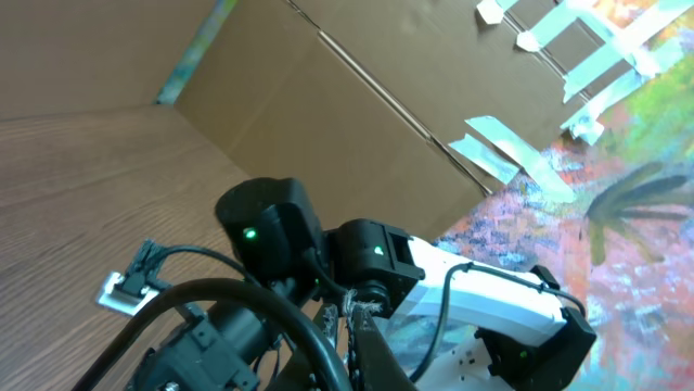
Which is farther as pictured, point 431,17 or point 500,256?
point 500,256

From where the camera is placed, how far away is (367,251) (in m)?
0.31

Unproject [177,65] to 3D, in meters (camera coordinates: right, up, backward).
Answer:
(-0.454, 0.346, -0.930)

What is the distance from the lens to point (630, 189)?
0.84 m

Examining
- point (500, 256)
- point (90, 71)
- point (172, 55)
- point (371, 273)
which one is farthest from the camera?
point (500, 256)

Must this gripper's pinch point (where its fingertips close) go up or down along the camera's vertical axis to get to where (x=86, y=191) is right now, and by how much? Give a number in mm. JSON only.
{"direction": "up", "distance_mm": 42}

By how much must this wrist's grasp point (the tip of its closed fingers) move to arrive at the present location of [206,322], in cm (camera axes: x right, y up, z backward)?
(-9.6, -5.2, -14.4)

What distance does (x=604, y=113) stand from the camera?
0.80 meters

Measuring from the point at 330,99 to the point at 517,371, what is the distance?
73.4 cm

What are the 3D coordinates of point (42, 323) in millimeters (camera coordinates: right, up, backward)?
(-396, -164, -452)

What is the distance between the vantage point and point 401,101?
881 millimetres

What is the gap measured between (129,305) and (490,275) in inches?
12.63

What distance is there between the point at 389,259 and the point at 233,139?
0.83m

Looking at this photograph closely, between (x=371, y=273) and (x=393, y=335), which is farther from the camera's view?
(x=393, y=335)

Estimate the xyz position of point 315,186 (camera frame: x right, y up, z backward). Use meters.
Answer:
(-0.094, 0.028, -1.006)

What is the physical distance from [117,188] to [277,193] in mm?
563

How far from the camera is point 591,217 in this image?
2.894 feet

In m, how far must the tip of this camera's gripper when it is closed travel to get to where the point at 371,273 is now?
0.20

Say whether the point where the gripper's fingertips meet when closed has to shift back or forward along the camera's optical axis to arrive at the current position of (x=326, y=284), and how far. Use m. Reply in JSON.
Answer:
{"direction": "forward", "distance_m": 0.197}

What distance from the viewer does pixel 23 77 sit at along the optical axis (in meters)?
0.59

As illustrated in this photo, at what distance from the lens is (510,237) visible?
37.02 inches

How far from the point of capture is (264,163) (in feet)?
3.35

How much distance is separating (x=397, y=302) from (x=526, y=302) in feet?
0.46

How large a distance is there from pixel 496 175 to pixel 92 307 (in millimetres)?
864

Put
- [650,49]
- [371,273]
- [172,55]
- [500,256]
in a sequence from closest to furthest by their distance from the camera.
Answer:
[371,273], [650,49], [172,55], [500,256]

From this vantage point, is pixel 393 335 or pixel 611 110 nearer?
pixel 611 110

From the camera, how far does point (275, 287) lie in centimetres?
29.7
